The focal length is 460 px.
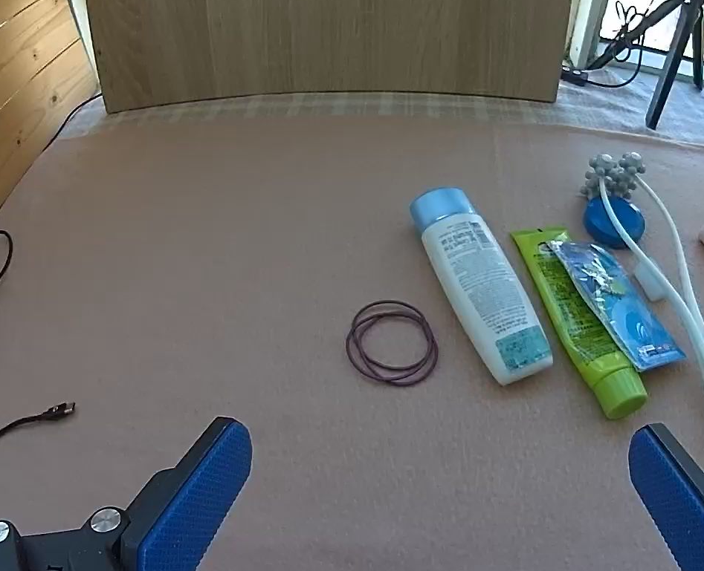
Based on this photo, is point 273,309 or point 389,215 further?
point 389,215

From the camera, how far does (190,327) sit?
0.983ft

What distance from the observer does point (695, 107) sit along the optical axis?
0.433 metres

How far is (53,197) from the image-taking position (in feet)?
1.374

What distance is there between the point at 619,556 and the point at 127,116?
0.639 meters

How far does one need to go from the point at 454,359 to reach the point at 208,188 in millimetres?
260

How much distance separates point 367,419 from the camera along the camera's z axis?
9.80 inches

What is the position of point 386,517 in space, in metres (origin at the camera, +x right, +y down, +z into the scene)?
(0.013, 0.119, 0.214)

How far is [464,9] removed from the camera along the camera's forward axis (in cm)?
38.5

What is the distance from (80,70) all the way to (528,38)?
1.951 ft

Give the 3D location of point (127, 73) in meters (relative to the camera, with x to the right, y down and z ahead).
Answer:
(-0.290, -0.255, 0.476)

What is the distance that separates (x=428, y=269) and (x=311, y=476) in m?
0.157

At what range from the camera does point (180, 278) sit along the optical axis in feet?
1.074

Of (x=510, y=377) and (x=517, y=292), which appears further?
(x=517, y=292)

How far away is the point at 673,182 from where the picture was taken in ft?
1.128

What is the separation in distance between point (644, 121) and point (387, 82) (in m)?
0.291

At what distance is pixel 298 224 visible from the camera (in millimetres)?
348

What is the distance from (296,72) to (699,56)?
0.503 metres

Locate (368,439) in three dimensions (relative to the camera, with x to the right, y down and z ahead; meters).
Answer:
(0.007, 0.084, 0.241)

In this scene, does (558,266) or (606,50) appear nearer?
(558,266)

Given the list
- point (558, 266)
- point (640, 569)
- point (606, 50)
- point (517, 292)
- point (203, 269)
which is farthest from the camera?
point (606, 50)

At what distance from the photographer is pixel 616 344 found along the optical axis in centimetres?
23.4

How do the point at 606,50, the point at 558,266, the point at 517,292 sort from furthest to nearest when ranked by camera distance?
the point at 606,50 → the point at 558,266 → the point at 517,292
